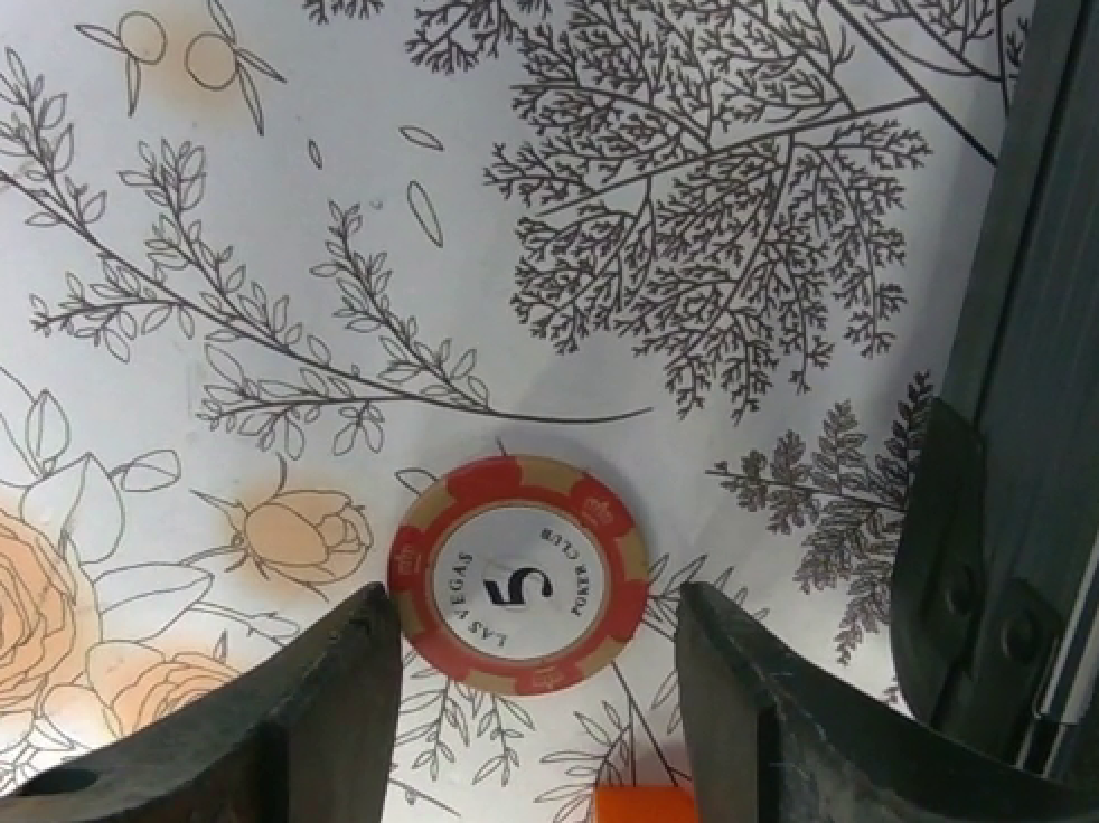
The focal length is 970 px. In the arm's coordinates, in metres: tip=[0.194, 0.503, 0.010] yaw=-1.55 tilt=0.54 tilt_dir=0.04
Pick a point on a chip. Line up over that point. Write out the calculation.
Chip: at (515, 562)
Where the gripper would land: (536, 598)
Offset right in the picture: about -0.003 m
Offset up in the picture: about 0.006 m
Picture right, in the arm's axes = (cos(yaw), sin(yaw)) = (cos(-1.55), sin(-1.55)) = (0.021, -1.000)
Picture up, in the arm's axes = (-sin(yaw), cos(yaw)) = (1.000, 0.021)
Move = offset right * picture right + offset up * picture up = -0.003 * (0.021, -1.000) + 0.006 * (1.000, 0.021) = (0.006, 0.003) m
New position = tip + move = (0.194, 0.503) + (0.006, 0.003) = (0.200, 0.506) m
Distance to move = sqrt(0.006^2 + 0.003^2) = 0.007 m
Already lined up (within 0.02 m)? 0.007 < 0.02, so yes
